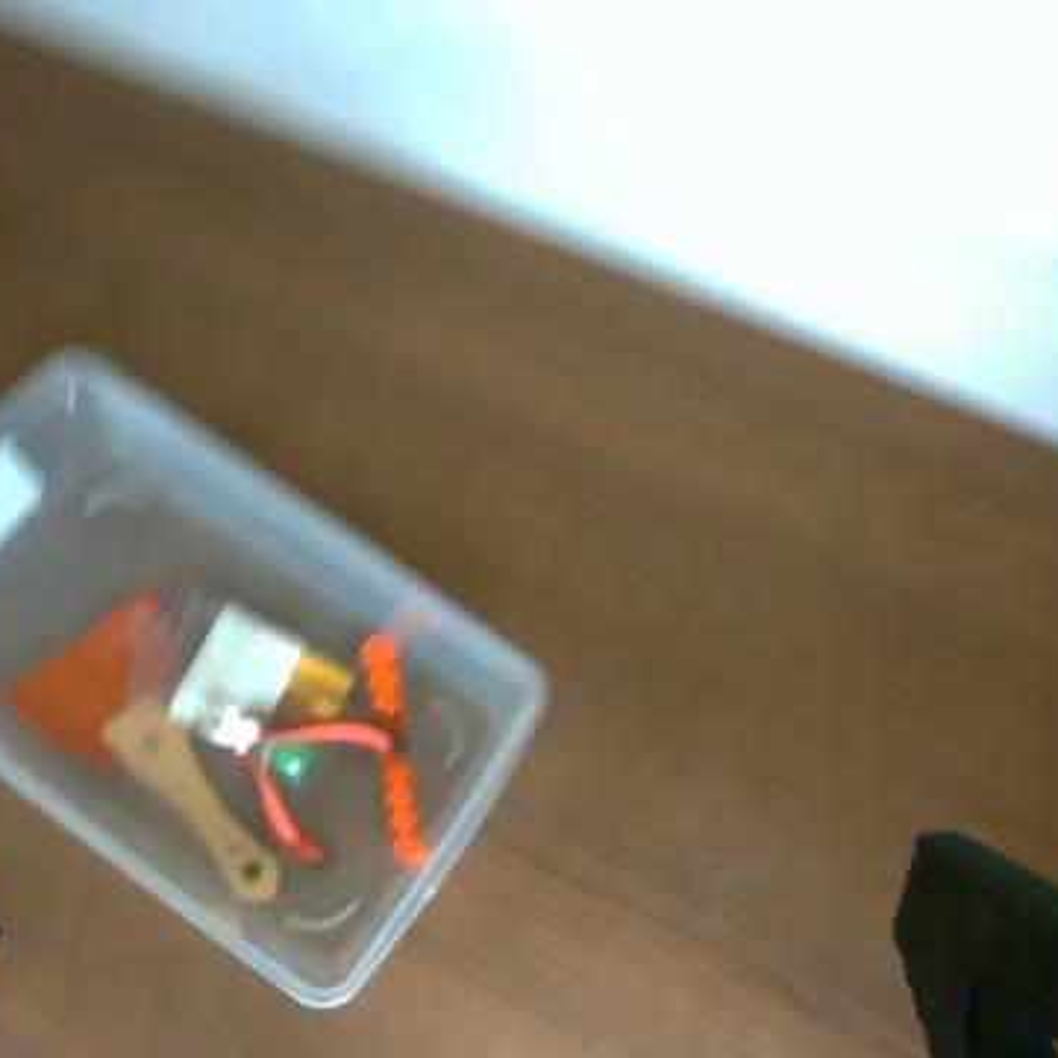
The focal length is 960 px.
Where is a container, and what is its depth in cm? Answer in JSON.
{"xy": [83, 504], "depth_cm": 57.6}
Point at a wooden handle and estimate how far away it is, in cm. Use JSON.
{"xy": [151, 745], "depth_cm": 52.1}
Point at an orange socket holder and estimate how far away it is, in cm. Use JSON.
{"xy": [377, 650], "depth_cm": 54.2}
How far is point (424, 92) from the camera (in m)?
0.632
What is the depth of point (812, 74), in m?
0.508
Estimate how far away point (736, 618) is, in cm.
58.9
